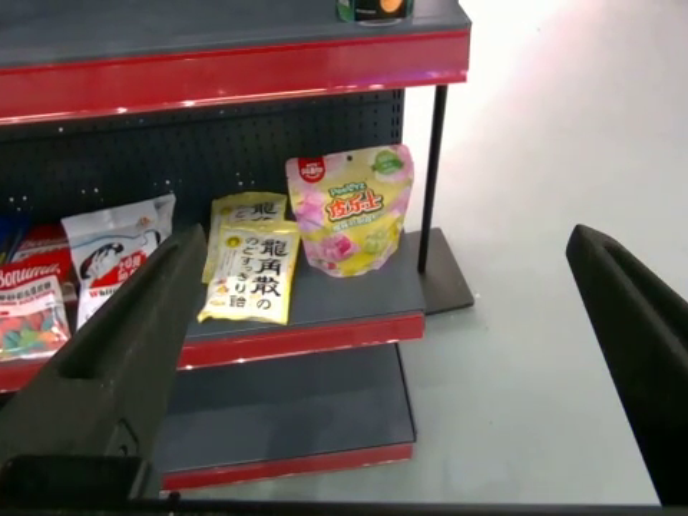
<question>Tell me how far into the scene the surface at x=404, y=43 sits, measured from the camera.
(A) 0.09 meters
(B) 0.18 meters
(C) 0.38 meters</question>
<answer>(C)</answer>
<question>How far away from the viewer does the surface at x=227, y=422 sit?
(A) 1.68 meters
(B) 1.05 meters</question>
<answer>(B)</answer>
<question>How do the surface at x=109, y=32 and the surface at x=92, y=188 compare, which is closer to the camera?
(A) the surface at x=92, y=188
(B) the surface at x=109, y=32</question>
<answer>(B)</answer>
<question>Is the surface at x=257, y=274 located more distant from the camera compared to the surface at x=187, y=214?
(A) Yes
(B) No</question>
<answer>(B)</answer>
<question>please estimate depth for the surface at x=258, y=260
(A) 0.75 meters
(B) 0.19 meters
(C) 0.38 meters</question>
<answer>(A)</answer>
